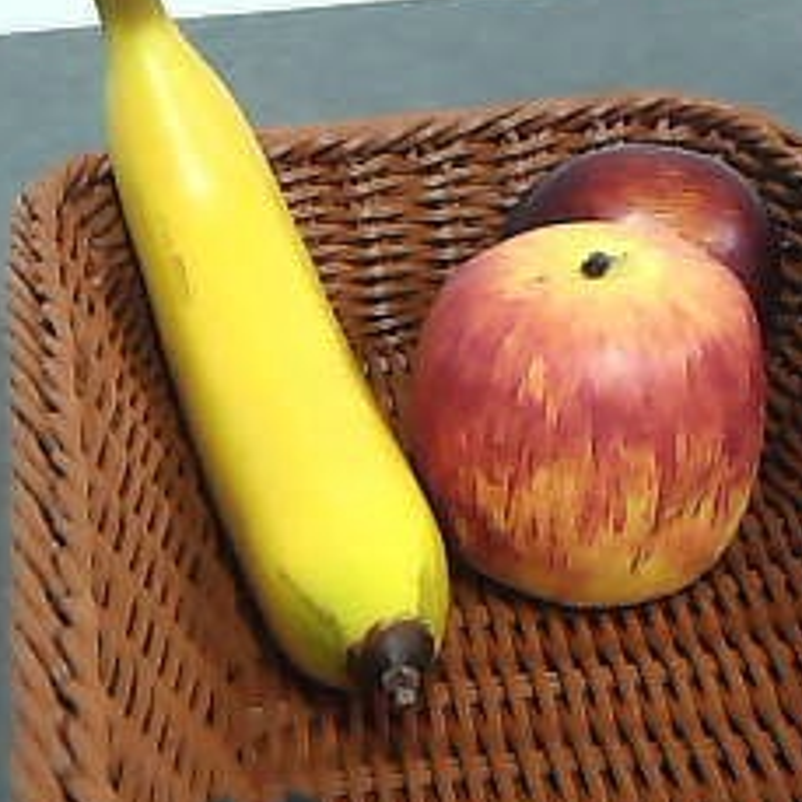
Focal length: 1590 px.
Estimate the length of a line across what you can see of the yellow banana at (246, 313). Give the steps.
Physical size ≈ 3.7 cm
Opposite edges: (165, 351), (318, 280)
Size in the image = √((318 - 165)² + (351 - 280)²) = 169 px
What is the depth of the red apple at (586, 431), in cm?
31.5
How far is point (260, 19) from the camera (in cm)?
70.0
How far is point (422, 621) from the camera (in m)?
0.270
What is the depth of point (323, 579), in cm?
27.7
